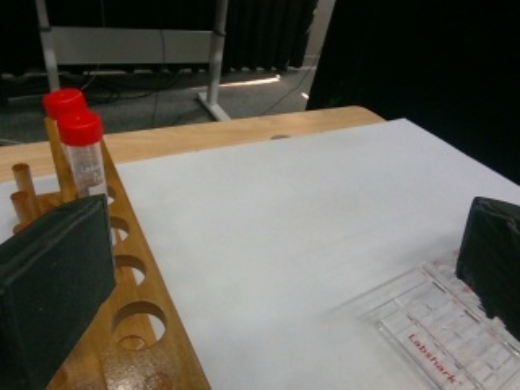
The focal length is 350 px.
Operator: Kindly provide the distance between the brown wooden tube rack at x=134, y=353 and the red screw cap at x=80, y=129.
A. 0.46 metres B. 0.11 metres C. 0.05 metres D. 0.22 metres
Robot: B.
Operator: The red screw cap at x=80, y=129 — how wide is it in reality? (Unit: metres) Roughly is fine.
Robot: 0.02 metres
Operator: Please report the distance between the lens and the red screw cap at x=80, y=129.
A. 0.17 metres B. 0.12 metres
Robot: A.
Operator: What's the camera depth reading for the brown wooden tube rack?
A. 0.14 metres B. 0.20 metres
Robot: A.
